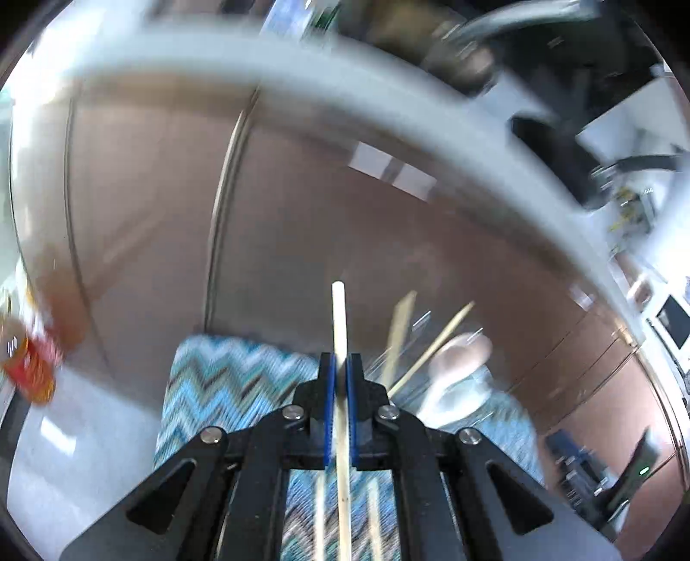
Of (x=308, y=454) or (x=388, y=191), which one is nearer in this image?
(x=308, y=454)

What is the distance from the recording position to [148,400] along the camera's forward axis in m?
0.486

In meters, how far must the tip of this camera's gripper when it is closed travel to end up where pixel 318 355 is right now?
0.229

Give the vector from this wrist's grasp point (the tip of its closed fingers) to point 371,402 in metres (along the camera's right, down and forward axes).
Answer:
(0.011, 0.004, -0.044)

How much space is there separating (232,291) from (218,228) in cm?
7.8

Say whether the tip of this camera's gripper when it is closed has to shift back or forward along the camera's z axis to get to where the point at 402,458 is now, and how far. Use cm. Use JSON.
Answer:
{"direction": "back", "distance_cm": 7.3}

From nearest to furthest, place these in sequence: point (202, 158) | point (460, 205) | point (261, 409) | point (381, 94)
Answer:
point (381, 94), point (202, 158), point (460, 205), point (261, 409)

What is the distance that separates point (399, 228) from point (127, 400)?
2.577 ft

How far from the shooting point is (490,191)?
20.9cm

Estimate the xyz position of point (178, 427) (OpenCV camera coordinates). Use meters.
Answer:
(-0.158, 0.133, 0.196)

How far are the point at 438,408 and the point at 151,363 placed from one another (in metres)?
0.468

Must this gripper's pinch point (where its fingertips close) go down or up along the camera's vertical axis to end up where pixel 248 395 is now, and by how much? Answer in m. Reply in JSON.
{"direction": "down", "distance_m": 0.082}

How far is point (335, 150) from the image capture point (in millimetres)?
194

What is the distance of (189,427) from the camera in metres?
0.202

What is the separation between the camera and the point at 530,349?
367 mm

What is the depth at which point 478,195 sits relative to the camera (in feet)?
0.697

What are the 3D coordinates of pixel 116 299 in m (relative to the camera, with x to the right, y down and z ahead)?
(-0.336, 0.013, 0.288)

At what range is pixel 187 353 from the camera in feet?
0.885

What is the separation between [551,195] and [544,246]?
68mm

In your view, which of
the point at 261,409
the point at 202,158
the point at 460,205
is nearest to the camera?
the point at 202,158

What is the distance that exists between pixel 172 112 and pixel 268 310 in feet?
0.782

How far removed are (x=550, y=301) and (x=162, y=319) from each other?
0.559m

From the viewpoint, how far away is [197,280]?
0.891ft

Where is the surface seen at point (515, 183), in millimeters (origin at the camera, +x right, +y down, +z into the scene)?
(164, -101, 197)

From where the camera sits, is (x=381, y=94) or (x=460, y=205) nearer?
(x=381, y=94)

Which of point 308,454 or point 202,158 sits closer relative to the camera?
point 308,454

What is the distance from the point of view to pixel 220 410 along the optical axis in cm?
23.6
